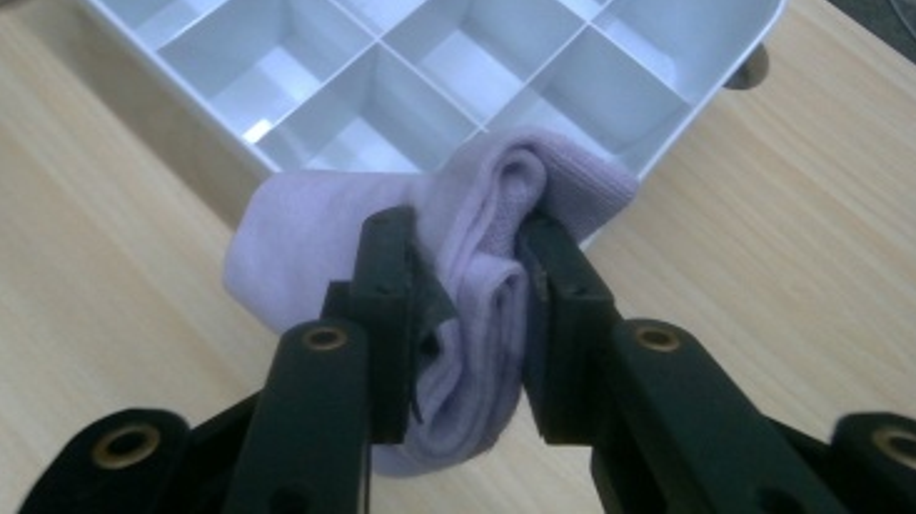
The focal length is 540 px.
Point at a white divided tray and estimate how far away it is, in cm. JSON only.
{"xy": [360, 36], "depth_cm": 25.2}
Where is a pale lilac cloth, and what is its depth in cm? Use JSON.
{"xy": [517, 170], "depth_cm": 9.0}
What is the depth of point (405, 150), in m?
0.287
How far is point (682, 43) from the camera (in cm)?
30.4
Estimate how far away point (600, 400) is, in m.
0.071
